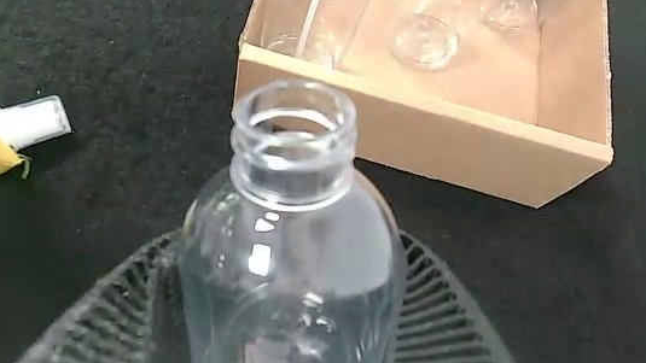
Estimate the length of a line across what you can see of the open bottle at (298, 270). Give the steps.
Real size ≈ 4.4 cm
Edges: (179, 270), (397, 270)
Size in the image = 397 − 179 = 218 px
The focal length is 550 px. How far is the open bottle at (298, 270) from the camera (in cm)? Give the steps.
Depth = focal length × real size ÷ size in the image = 550 × 4.4 ÷ 218 = 11.1 cm
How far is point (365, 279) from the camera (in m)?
0.107
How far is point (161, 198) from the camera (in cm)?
24.2
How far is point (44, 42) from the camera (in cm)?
27.1
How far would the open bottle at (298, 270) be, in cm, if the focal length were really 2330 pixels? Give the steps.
Depth = focal length × real size ÷ size in the image = 2330 × 4.4 ÷ 218 = 47.0 cm
